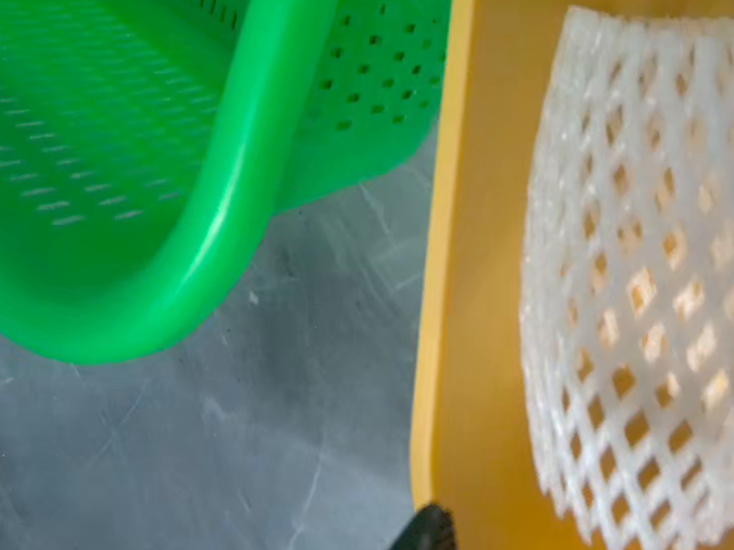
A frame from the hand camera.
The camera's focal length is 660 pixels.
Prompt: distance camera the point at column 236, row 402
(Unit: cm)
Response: 30.8 cm.

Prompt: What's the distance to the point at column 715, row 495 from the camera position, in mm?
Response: 114 mm.

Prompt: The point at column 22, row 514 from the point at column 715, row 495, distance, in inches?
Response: 15.0 in.

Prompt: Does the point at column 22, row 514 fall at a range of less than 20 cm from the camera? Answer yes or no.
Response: No.

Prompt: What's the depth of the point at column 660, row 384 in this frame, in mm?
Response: 111 mm.

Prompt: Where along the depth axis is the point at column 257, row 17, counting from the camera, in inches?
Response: 4.7 in.

